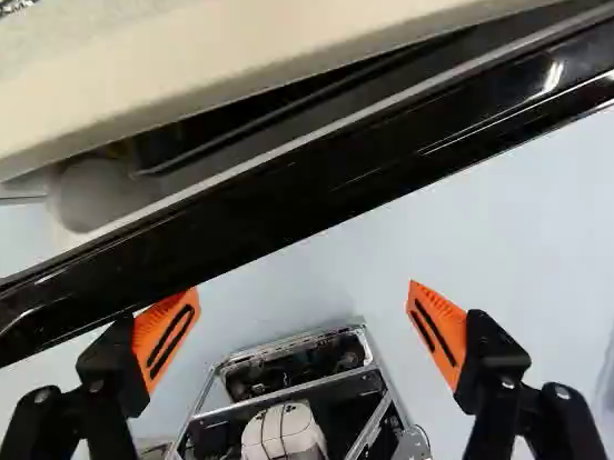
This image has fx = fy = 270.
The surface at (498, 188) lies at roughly ninety-three centimetres from the camera.
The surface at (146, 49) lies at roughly ten centimetres from the camera.
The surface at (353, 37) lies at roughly ten centimetres from the camera.
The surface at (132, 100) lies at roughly ten centimetres from the camera.
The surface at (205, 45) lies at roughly ten centimetres from the camera.
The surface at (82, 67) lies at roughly ten centimetres from the camera.
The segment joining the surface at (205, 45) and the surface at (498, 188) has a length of one hundred nine centimetres.
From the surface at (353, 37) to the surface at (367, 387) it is seventy-four centimetres.
